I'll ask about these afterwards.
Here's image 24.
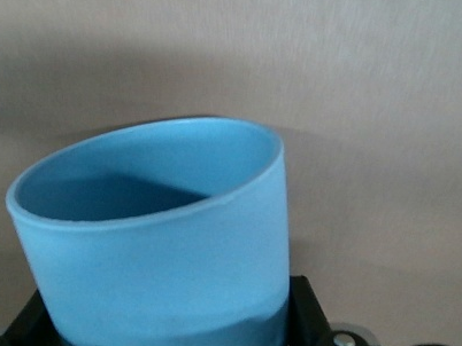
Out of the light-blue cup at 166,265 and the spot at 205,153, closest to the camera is the light-blue cup at 166,265.
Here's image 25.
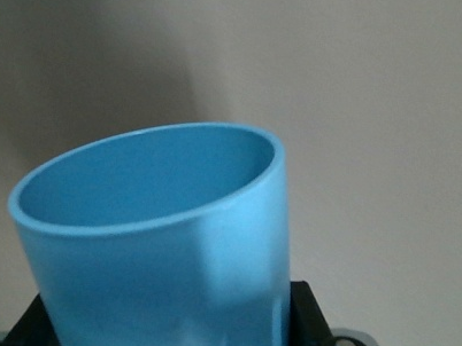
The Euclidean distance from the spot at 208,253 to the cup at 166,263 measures 11mm.
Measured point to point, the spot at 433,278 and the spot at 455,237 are 26mm apart.
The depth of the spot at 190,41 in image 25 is 215mm.
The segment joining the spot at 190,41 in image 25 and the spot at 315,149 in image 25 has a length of 85mm.
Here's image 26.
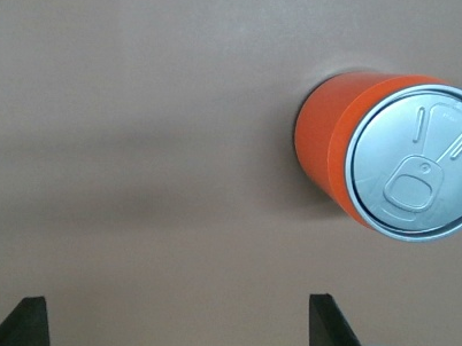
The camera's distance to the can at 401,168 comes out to 462mm.
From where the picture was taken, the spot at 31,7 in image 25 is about 200mm away.
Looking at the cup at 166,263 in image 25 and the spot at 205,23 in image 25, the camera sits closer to the cup at 166,263 in image 25.
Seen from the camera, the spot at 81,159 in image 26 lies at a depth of 644mm.
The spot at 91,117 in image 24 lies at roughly 166mm from the camera.
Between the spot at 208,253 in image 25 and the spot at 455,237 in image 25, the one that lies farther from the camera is the spot at 455,237 in image 25.
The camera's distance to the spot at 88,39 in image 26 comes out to 601mm.
